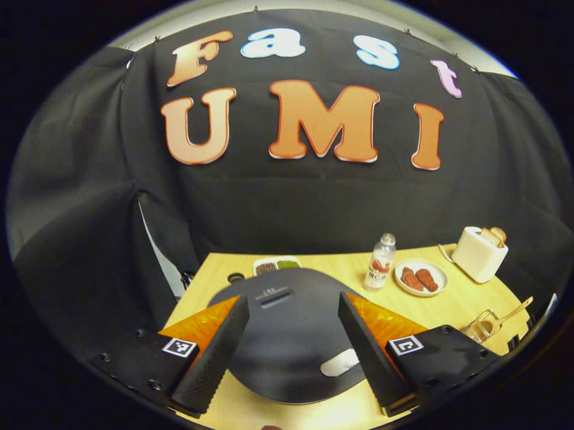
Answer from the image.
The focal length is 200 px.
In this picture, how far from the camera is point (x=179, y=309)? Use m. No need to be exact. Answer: 0.42
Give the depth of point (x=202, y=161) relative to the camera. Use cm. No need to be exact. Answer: 61
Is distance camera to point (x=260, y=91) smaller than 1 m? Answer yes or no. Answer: Yes
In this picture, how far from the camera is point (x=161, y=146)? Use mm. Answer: 612
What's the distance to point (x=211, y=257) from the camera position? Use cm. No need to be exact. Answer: 71
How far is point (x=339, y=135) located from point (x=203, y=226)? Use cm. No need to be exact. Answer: 66
